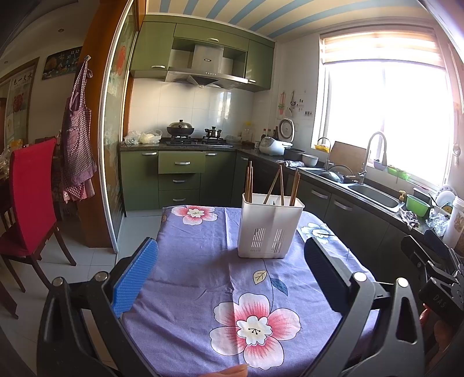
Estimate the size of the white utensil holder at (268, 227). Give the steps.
Actual size ≈ 16.5 cm
Edge pixels: (267, 258), (273, 194)
Apparent size = sqrt((273 - 267)^2 + (258 - 194)^2) = 64 px
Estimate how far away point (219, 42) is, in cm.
158.5
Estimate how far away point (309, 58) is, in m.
1.47
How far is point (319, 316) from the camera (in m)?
0.26
